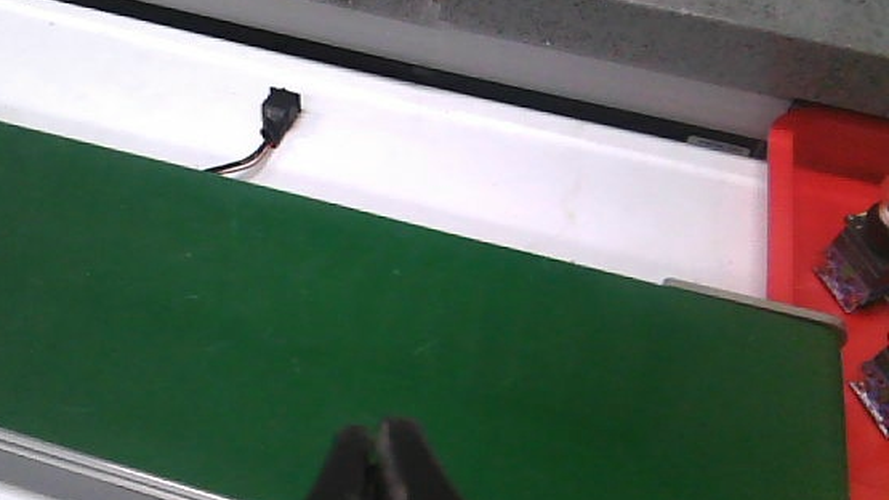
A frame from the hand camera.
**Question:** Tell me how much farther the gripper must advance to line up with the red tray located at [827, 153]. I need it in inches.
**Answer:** 14.2 in more.

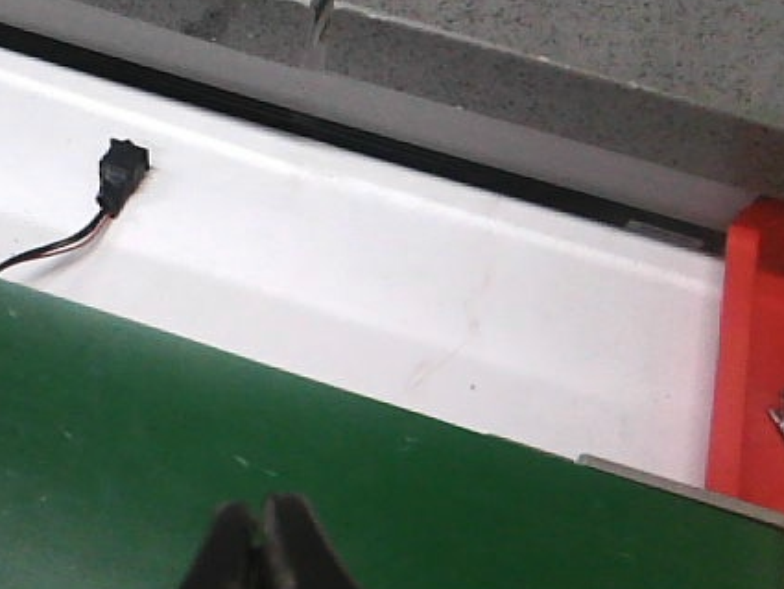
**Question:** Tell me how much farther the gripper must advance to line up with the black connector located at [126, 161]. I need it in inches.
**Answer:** 14.0 in more.

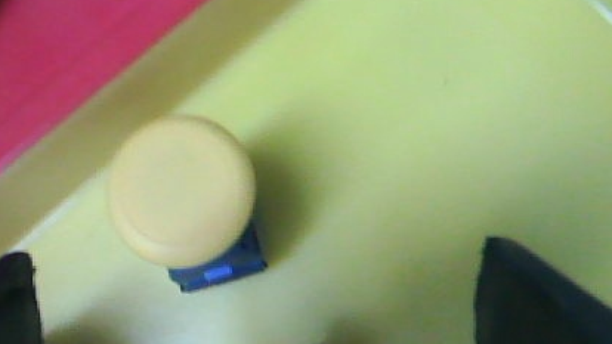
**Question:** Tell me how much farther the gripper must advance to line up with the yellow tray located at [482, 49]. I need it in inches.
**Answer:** 6.0 in more.

